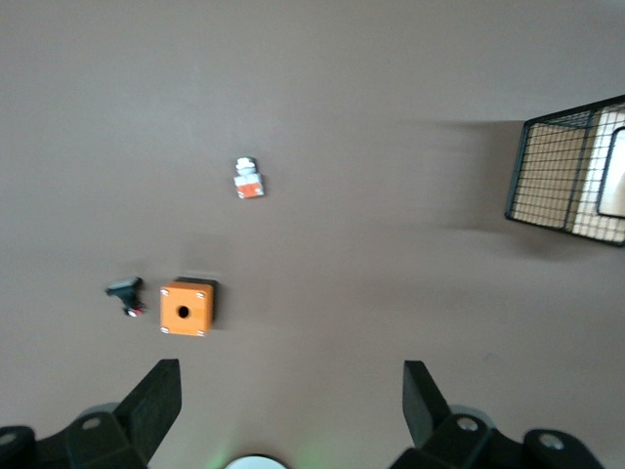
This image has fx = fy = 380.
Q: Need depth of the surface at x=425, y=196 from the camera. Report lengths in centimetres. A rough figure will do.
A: 62cm or so.
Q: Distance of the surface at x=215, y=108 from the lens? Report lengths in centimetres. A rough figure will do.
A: 61cm.
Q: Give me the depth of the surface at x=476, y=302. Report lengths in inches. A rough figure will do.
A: That's 25in.
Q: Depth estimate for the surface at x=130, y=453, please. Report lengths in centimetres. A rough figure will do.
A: It's 9cm away.
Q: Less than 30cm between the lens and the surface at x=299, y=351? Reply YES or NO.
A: NO.
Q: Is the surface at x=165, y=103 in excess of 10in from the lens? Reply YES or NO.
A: YES.
